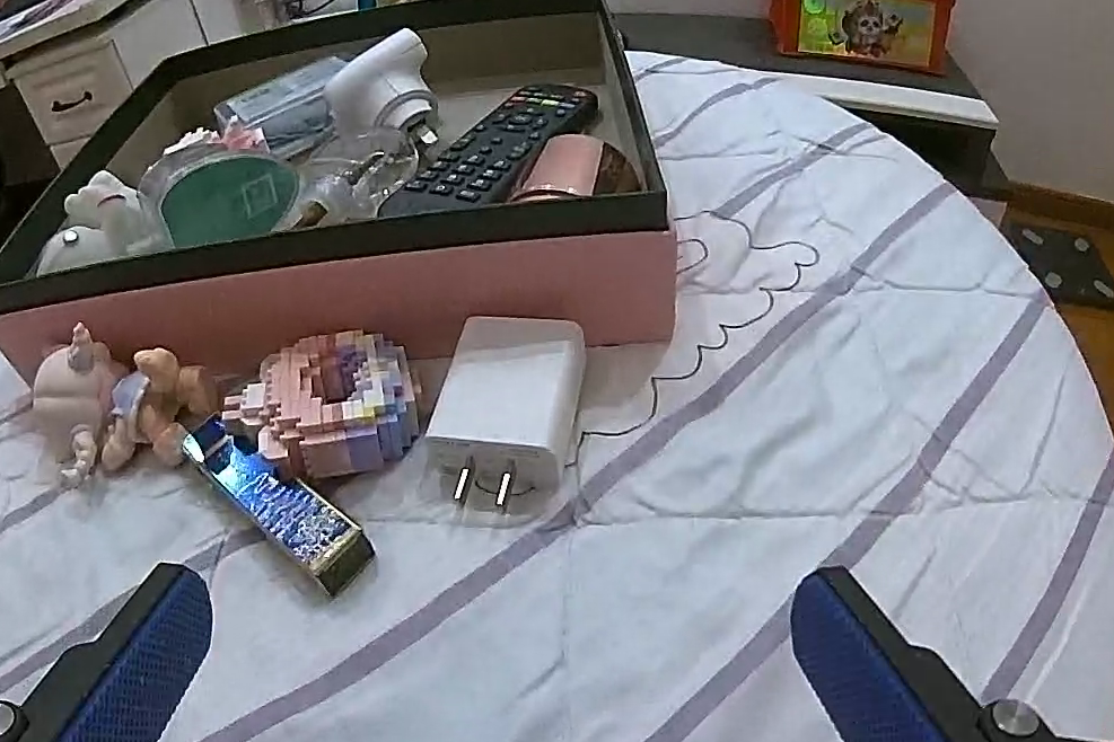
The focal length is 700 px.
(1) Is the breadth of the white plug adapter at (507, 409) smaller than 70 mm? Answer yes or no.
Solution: Yes.
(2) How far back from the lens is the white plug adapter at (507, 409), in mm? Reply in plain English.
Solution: Roughly 201 mm.
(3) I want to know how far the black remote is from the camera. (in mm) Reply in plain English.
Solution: Close to 290 mm.
